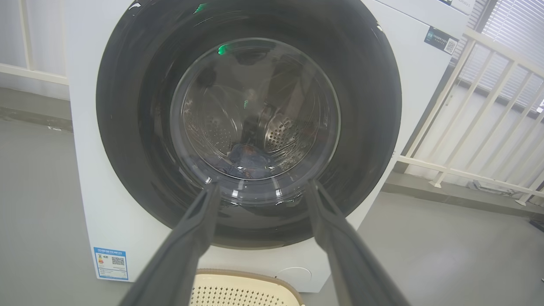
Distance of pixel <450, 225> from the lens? 1.156 m.
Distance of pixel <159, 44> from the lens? 0.272 m.
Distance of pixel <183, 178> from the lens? 0.379 m.
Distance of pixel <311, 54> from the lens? 0.311 m.
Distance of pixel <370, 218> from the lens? 1.059 m.
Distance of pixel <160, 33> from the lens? 0.264 m.
